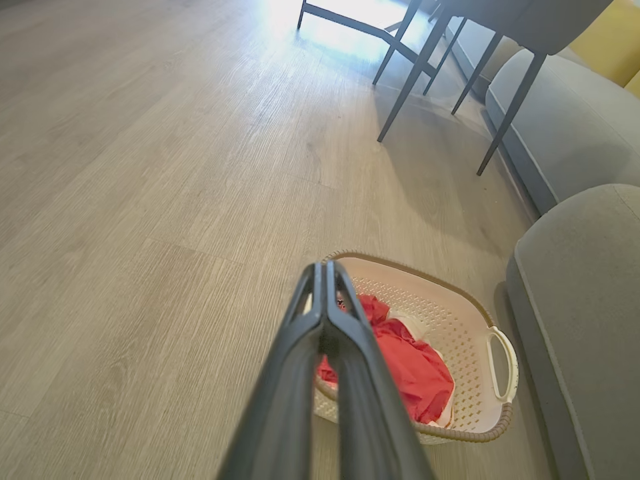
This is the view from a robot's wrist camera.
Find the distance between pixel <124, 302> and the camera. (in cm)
52.6 cm.

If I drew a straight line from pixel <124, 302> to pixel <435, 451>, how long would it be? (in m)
0.543 m.

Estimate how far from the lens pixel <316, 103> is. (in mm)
1160 mm.

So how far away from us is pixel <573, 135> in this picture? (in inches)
38.7 in.

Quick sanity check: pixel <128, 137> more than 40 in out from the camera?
No.

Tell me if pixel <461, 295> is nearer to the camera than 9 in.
No.

